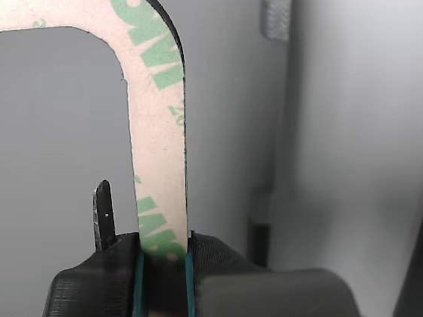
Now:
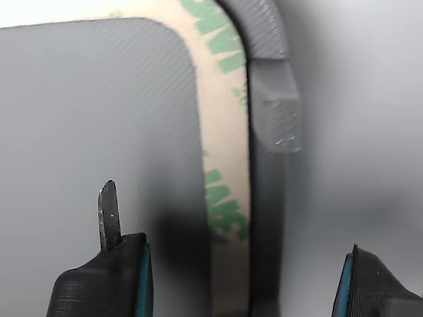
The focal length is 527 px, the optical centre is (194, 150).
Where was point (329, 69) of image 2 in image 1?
[324, 9]
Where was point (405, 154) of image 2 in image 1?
[392, 86]
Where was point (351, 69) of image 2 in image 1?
[342, 9]
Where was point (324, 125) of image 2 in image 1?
[321, 55]
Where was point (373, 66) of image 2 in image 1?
[360, 8]
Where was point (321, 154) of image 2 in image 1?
[320, 81]
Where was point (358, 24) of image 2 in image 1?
out of view
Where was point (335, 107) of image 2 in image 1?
[330, 41]
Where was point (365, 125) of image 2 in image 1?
[356, 57]
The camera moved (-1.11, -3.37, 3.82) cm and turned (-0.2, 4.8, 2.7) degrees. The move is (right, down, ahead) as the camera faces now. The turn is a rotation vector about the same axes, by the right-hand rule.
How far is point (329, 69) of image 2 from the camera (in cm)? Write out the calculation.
Same point in image 1: (324, 9)
Lens distortion: too large to triangulate
Depth ≈ 16.4 cm
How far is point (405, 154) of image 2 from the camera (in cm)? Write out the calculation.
Same point in image 1: (392, 86)
Lens distortion: too large to triangulate
Depth ≈ 17.9 cm
